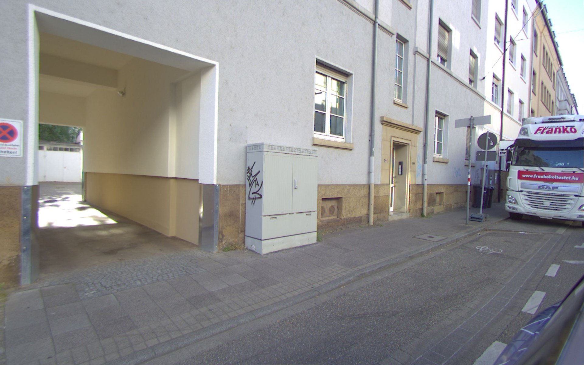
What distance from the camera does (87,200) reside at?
12533 millimetres

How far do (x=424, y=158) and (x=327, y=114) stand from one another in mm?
5241

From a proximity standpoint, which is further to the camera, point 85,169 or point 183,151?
point 85,169

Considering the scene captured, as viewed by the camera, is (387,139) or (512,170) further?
(512,170)

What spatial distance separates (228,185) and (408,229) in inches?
194

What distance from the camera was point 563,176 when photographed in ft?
32.1

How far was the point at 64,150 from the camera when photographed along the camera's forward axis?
29364 millimetres

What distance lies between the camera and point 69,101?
12067 mm

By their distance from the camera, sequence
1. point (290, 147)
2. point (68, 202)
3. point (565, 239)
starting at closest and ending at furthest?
point (290, 147) → point (565, 239) → point (68, 202)

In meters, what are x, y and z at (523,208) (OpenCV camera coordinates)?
(8.23, 1.00, 10.54)

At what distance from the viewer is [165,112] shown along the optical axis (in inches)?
248

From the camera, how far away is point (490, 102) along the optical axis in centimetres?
1622

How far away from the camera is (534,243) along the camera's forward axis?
709cm

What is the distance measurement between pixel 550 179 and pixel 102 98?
50.3ft

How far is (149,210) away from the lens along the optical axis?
7.23 m

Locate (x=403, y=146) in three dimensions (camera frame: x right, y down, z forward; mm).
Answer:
(3861, -1060, 10085)

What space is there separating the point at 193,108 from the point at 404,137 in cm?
684

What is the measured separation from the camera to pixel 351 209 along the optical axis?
7.74 meters

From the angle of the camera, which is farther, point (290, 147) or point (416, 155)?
point (416, 155)

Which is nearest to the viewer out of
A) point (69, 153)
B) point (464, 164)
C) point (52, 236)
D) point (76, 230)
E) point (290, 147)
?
point (290, 147)

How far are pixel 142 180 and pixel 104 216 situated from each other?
199 centimetres

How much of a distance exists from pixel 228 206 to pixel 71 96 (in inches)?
430

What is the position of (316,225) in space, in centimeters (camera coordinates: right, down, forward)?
(64, 101, 688)
